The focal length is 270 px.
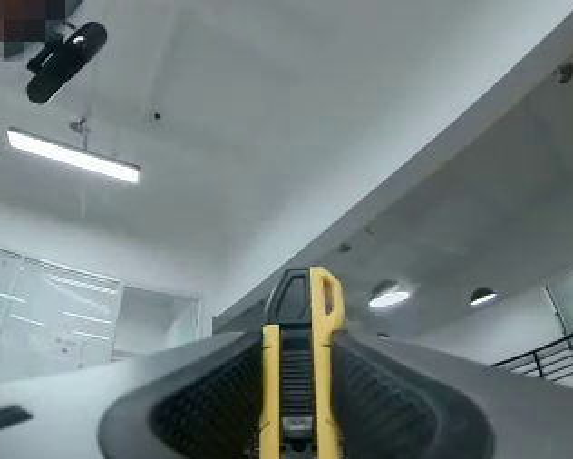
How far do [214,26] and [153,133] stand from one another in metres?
1.355

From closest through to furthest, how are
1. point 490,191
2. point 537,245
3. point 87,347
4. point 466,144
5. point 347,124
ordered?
1. point 466,144
2. point 347,124
3. point 87,347
4. point 490,191
5. point 537,245

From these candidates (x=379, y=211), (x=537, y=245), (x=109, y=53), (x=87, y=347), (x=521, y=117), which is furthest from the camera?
(x=537, y=245)

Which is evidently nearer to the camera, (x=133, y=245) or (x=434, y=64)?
(x=434, y=64)

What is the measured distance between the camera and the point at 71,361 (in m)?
2.144

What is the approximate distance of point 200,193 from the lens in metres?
3.437

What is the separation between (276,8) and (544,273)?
6667mm

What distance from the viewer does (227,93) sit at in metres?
2.498

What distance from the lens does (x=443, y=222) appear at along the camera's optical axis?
4501 millimetres

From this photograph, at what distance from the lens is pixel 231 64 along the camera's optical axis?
7.414 feet

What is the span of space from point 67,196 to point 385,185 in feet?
11.342

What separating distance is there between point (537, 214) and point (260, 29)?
20.107 feet

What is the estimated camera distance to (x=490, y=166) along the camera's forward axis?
340.0cm

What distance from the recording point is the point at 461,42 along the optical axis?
1.050 metres

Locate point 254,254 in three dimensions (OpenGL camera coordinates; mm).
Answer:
(-305, -246, -2638)

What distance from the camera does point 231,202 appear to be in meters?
3.564

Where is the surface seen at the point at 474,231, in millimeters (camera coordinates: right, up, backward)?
(3686, -101, -4781)

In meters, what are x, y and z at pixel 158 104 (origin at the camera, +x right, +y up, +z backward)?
(-1.330, 1.265, -2.509)

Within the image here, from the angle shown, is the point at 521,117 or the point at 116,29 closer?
the point at 116,29

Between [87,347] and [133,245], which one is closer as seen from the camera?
[87,347]

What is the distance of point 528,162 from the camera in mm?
3316

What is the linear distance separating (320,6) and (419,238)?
14.023 feet

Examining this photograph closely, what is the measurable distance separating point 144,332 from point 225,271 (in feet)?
3.806
